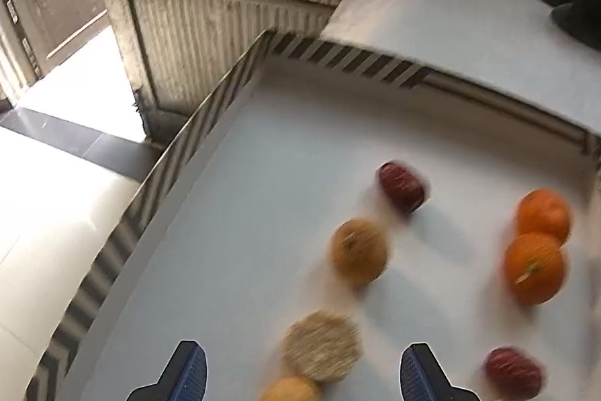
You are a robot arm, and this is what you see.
1 centimetre wide hole, the small brown round fruit at column 357, row 247 pass or not no
Tell me the width of the rough beige chunk at column 324, row 350 in the real world. No need to be exact. Say it as you would aloud. three centimetres
What depth does the camera see the rough beige chunk at column 324, row 350 at? No need to be exact. Say it as you would aloud. fifteen centimetres
distance from camera to the small brown round fruit at column 357, row 247? No need to be exact. Say it as you would aloud. sixteen centimetres
